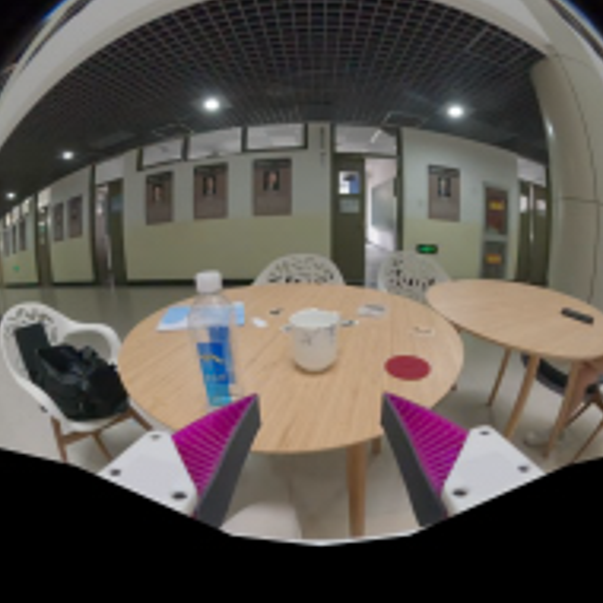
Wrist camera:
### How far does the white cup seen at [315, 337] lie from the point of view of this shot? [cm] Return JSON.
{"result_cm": 47.6}

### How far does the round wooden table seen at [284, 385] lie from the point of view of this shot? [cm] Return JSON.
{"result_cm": 46.6}

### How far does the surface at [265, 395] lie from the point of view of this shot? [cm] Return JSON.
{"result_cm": 43.8}

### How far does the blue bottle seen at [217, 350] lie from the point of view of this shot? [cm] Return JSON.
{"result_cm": 33.9}

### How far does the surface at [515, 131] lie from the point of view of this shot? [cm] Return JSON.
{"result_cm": 240.7}

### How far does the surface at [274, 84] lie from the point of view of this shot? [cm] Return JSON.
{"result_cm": 224.8}

